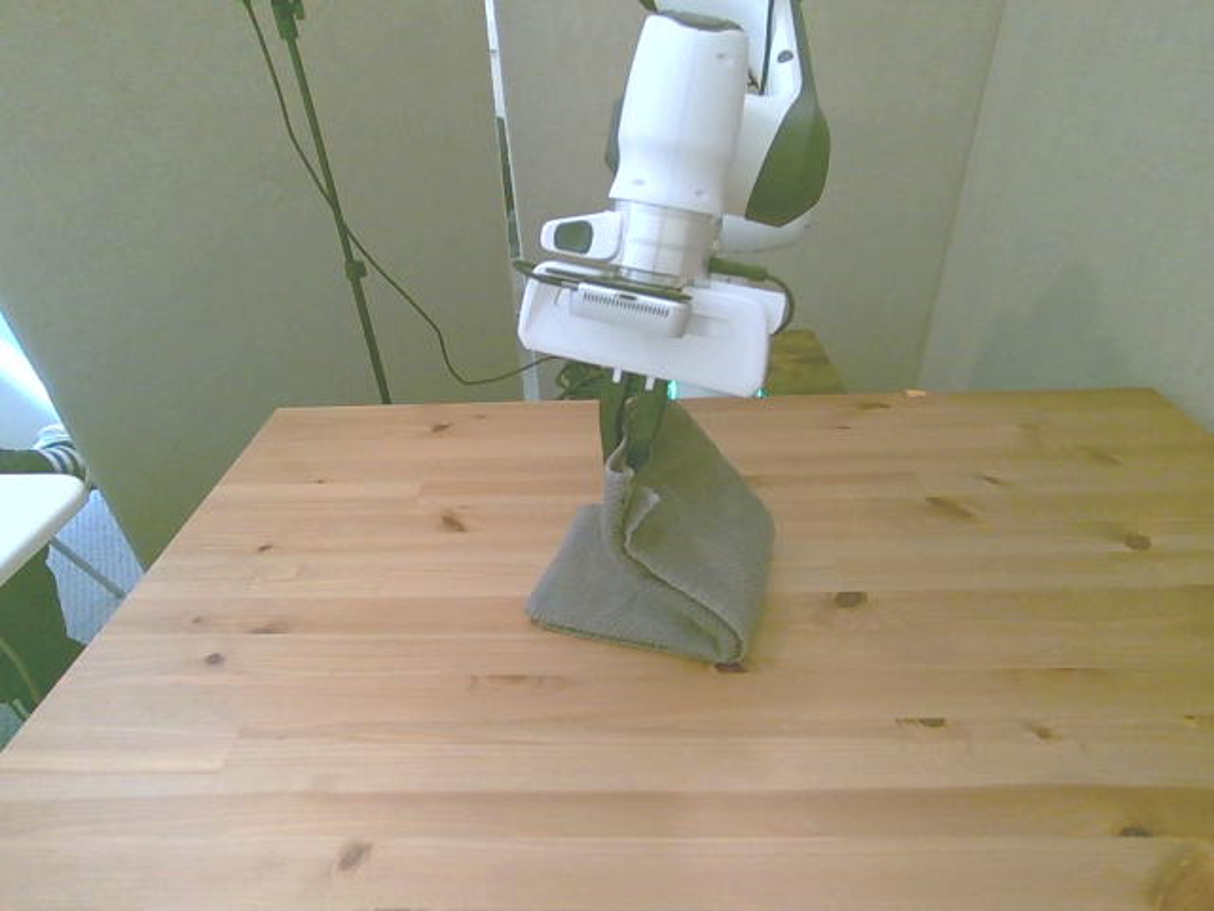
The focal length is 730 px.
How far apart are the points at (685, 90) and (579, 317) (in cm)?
17.8
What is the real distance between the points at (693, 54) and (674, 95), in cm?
2.8
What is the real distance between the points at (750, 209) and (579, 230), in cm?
15.7
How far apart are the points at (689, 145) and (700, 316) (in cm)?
12.0
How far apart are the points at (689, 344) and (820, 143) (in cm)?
19.5
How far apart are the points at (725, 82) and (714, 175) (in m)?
0.06
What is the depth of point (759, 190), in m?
0.59
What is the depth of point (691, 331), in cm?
55.6
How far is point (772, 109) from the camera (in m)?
0.58
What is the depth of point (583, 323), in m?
0.58
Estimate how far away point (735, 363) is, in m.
0.55
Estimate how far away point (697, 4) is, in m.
0.68
